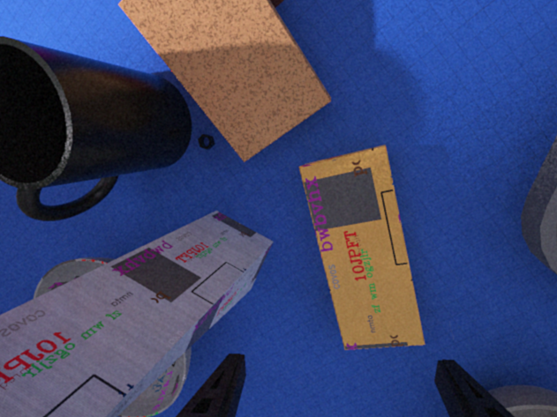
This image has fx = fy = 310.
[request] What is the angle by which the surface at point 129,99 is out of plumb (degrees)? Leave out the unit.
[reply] 0
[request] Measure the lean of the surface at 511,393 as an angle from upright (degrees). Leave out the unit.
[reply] 16
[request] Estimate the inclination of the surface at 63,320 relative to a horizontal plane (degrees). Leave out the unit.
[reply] 90
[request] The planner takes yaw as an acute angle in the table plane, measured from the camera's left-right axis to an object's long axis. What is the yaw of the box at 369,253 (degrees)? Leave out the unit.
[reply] 74
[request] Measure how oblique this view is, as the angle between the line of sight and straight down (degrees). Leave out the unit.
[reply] 23
